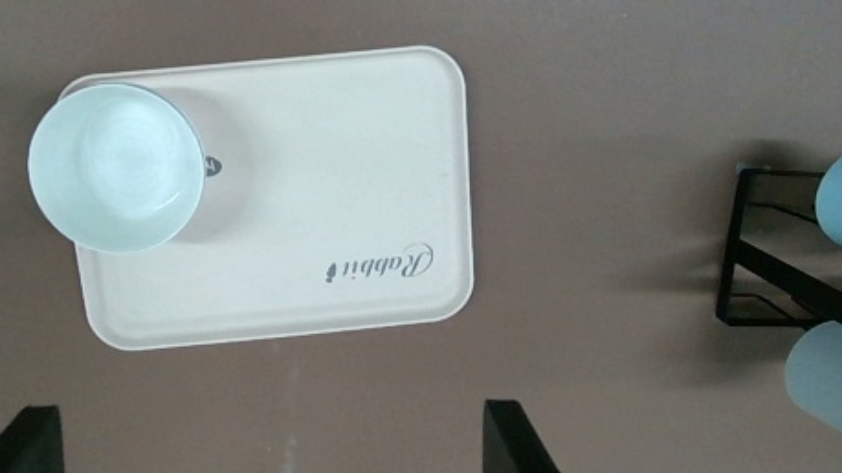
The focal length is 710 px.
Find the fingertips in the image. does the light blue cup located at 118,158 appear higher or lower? higher
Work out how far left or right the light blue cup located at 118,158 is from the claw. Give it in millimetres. left 140 millimetres
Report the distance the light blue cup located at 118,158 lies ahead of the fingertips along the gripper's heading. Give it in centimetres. 36.5 centimetres
